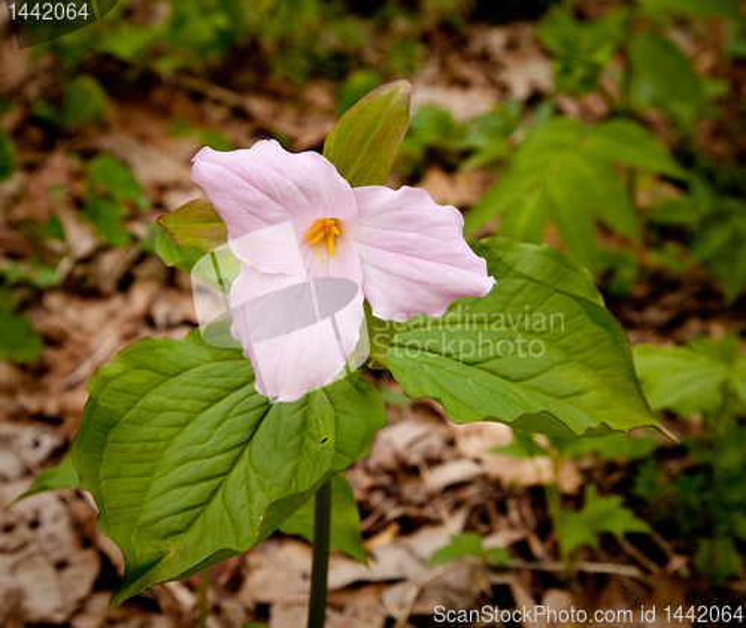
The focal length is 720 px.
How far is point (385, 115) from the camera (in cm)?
20.6
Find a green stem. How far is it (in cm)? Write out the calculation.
Pixel: (378, 336)
Edges: (367, 302), (382, 366)
Span in the image = √((382 − 367)² + (366 − 302)²) = 66 px
Real span ≈ 2.0 cm
Depth = focal length × real span / span in the image = 720 × 2.0 / 66 = 21.8 cm
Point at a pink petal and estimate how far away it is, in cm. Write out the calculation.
Pixel: (272, 194)
Edges: (193, 179), (355, 211)
Span in the image = √((355 − 193)² + (211 − 179)²) = 165 px
Real span ≈ 4.4 cm
Depth = focal length × real span / span in the image = 720 × 4.4 / 165 = 19.2 cm
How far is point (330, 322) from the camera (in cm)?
19.2
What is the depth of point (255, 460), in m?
0.205
